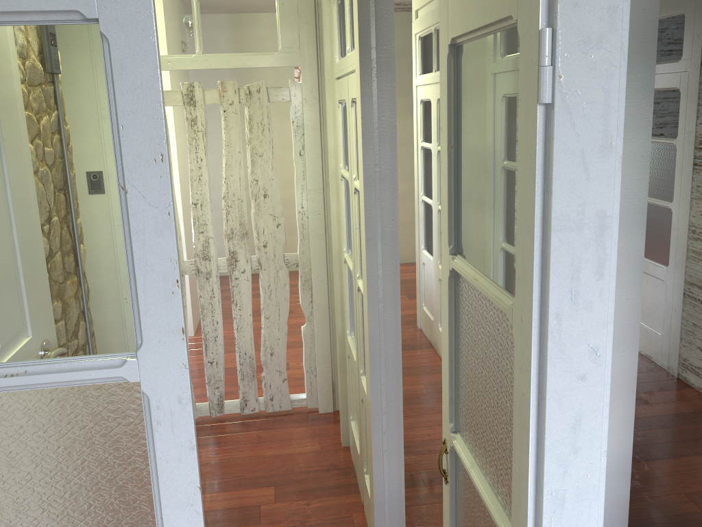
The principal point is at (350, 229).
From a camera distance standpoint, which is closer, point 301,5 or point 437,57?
point 301,5

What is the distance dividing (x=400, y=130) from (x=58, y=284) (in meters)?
6.62

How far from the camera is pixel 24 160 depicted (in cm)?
79

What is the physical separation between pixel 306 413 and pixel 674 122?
3.15m

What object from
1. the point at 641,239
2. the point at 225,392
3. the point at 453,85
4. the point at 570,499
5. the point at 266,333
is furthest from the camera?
the point at 225,392

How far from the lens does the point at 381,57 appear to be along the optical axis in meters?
1.97

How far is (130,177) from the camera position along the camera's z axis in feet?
2.59

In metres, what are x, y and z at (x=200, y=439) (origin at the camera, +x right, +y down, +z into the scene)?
(-0.91, 1.27, 3.68)

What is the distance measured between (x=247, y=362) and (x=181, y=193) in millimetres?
1906

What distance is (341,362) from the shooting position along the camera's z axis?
344 centimetres

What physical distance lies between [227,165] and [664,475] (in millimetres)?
2927

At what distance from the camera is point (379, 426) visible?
2.22 m

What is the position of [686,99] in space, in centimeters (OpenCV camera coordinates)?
(220, -85, 397)

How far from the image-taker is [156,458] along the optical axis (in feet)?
2.86

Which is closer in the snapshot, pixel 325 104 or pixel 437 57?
pixel 325 104

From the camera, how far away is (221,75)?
270 inches

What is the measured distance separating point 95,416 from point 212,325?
2985 millimetres

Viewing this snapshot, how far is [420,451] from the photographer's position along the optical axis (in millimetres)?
3470

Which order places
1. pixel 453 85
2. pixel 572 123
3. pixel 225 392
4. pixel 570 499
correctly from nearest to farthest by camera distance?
pixel 572 123, pixel 570 499, pixel 453 85, pixel 225 392

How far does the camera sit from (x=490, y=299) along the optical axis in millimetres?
1101

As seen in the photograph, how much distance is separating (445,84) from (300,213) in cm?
249

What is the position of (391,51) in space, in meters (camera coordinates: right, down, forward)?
(0.13, -0.58, 1.97)

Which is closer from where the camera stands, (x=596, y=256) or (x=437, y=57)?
(x=596, y=256)
